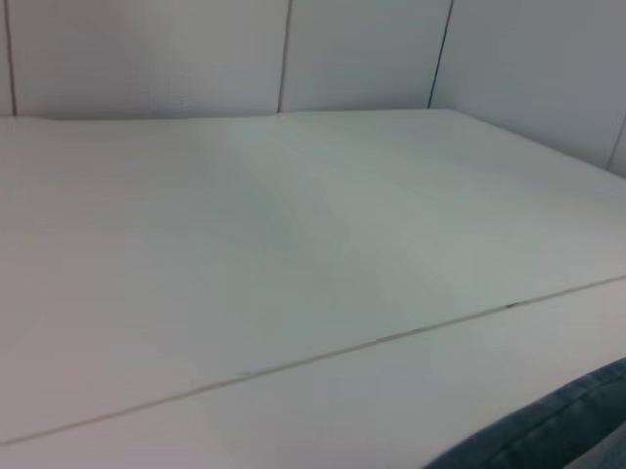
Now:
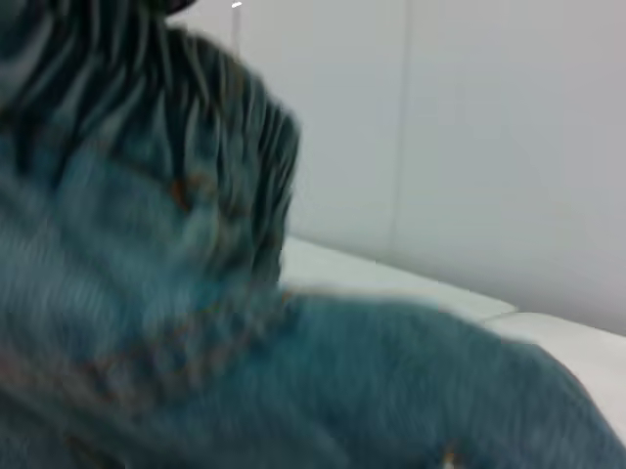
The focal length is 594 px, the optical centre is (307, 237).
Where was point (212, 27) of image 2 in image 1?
out of view
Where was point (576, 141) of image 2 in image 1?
out of view
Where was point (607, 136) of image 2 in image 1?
out of view
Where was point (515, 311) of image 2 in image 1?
out of view
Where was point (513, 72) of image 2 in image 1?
out of view
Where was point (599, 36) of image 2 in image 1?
out of view
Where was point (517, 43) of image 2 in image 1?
out of view
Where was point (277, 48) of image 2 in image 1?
out of view
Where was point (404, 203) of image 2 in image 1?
out of view
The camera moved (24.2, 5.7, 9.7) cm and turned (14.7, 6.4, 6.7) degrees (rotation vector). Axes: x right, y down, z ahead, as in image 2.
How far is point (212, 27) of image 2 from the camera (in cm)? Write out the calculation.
Match in image 1: out of view, so can't triangulate
Estimated depth ~ 106.4 cm
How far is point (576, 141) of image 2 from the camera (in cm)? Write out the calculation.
Match in image 1: out of view, so can't triangulate
Estimated depth ~ 69.3 cm
